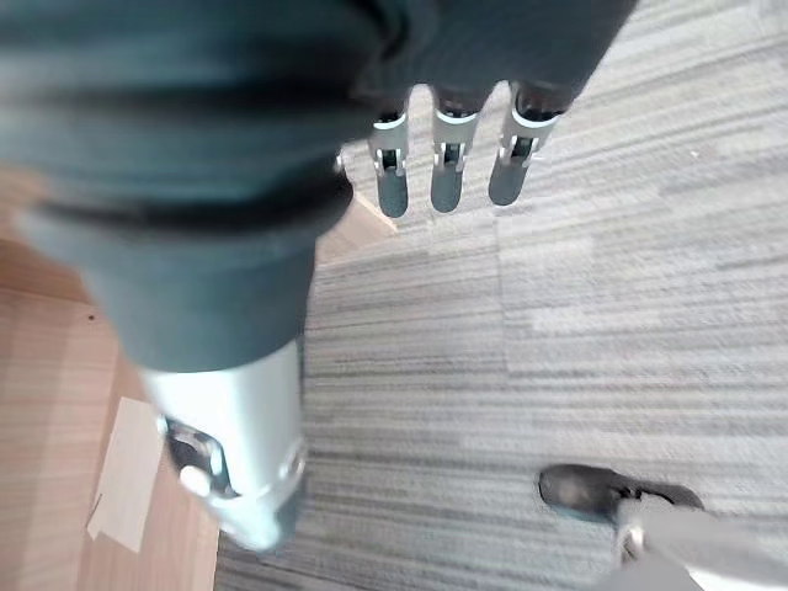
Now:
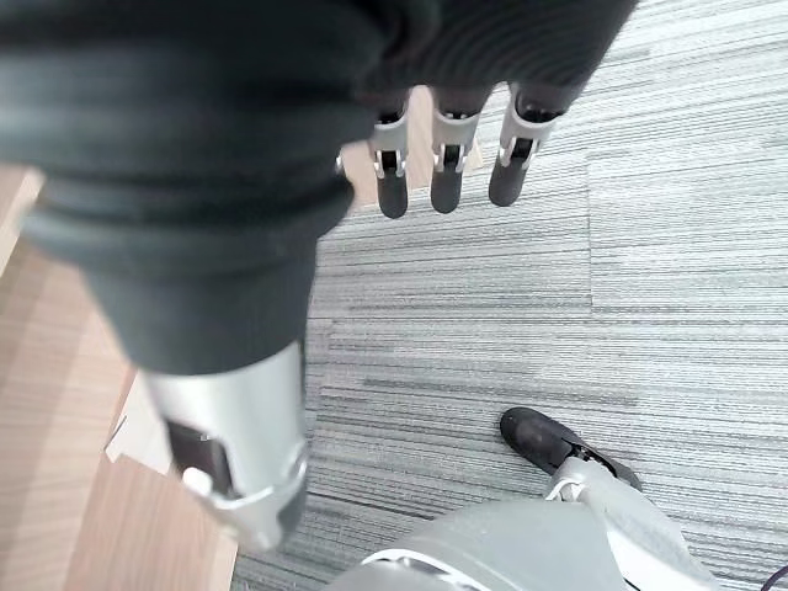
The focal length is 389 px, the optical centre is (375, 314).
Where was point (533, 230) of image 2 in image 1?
[452, 292]
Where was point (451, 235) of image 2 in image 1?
[379, 298]
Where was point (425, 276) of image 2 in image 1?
[358, 344]
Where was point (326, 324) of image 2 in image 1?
hidden
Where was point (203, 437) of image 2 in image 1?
on the gripper
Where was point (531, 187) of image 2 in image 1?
[448, 247]
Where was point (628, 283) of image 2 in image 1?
[539, 347]
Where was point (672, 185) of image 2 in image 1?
[577, 243]
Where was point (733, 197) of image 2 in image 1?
[632, 253]
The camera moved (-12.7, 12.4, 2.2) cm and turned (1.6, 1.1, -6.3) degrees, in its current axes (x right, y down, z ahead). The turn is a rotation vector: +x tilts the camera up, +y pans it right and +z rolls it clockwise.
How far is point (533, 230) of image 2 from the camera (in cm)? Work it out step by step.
Match in image 1: (452, 292)
Lens distortion: small
Without the rotation = (452, 292) rotated by (-1.6, -1.1, 6.3) degrees = (446, 311)
Disparity in x = 446 - 533 = -87 px
Pixels from centre = 446 - 375 = 71 px
Depth = (focal length × move right - pixels from centre × move ahead) / disparity = (389 × (-12.7) - 71 × 2.2) / (-87) = (-4940.3 - 156.2) / (-87) = -5096.5 / (-87) = 58.6 cm
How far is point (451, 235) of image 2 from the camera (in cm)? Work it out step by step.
Match in image 1: (379, 298)
Lens distortion: small
Without the rotation = (379, 298) rotated by (-1.6, -1.1, 6.3) degrees = (373, 309)
Disparity in x = 373 - 451 = -78 px
Pixels from centre = 373 - 375 = -2 px
Depth = (focal length × move right - pixels from centre × move ahead) / disparity = (389 × (-12.7) - (-2) × 2.2) / (-78) = (-4940.3 - (-4.4)) / (-78) = -4935.9 / (-78) = 63.3 cm
